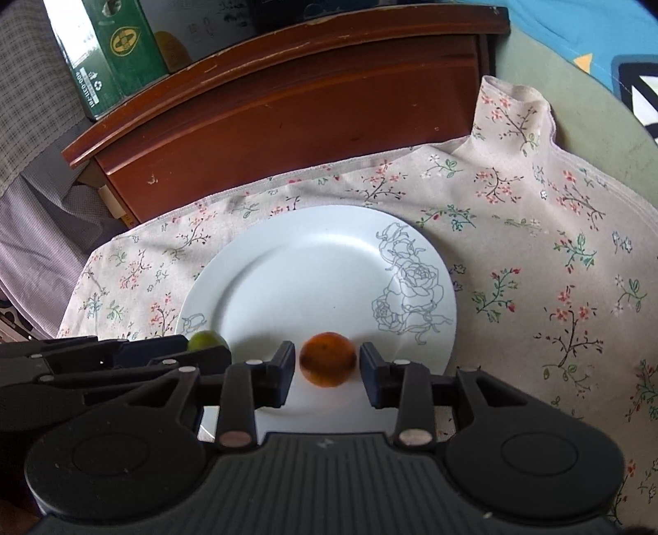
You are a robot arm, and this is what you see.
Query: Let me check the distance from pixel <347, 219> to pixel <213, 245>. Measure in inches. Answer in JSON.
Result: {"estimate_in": 5.6}
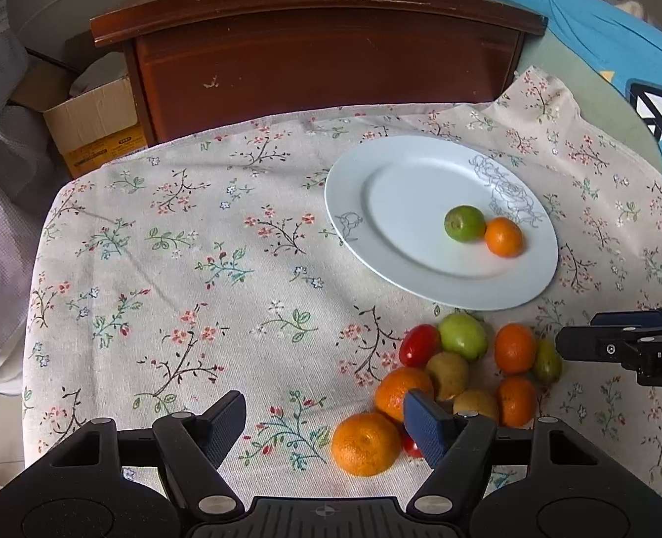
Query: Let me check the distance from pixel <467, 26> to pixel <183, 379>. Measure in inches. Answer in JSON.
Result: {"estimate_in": 17.3}
